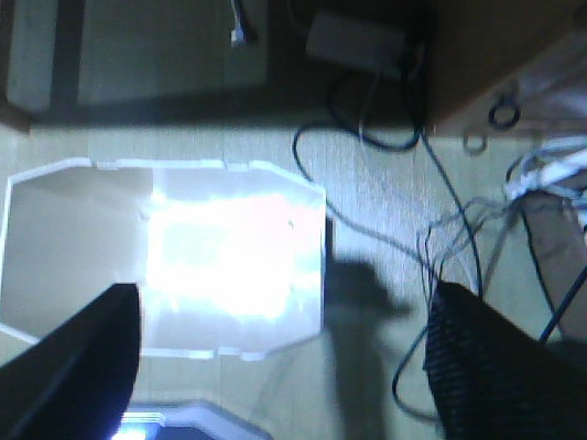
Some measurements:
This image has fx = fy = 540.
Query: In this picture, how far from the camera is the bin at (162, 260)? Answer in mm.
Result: The bin at (162, 260) sits about 856 mm away.
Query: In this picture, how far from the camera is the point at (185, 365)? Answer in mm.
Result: The point at (185, 365) sits about 968 mm away.
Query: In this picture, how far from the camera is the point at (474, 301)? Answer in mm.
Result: The point at (474, 301) sits about 109 mm away.
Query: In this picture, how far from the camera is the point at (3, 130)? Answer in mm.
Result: The point at (3, 130) sits about 898 mm away.
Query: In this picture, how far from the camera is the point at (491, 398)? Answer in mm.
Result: The point at (491, 398) sits about 96 mm away.
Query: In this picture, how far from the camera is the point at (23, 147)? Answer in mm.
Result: The point at (23, 147) sits about 996 mm away.
